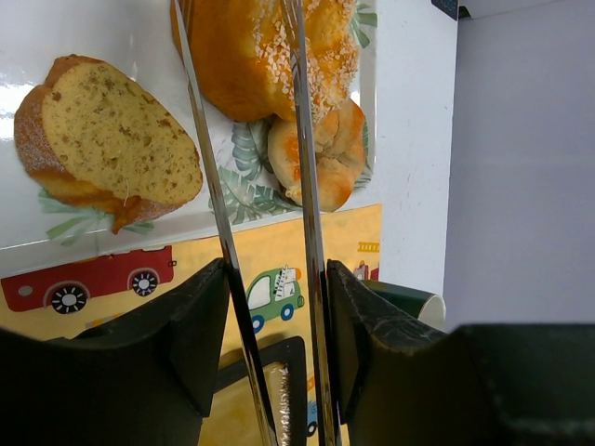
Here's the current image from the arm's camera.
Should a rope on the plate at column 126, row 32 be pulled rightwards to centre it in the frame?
yes
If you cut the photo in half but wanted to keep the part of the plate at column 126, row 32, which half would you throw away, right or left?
right
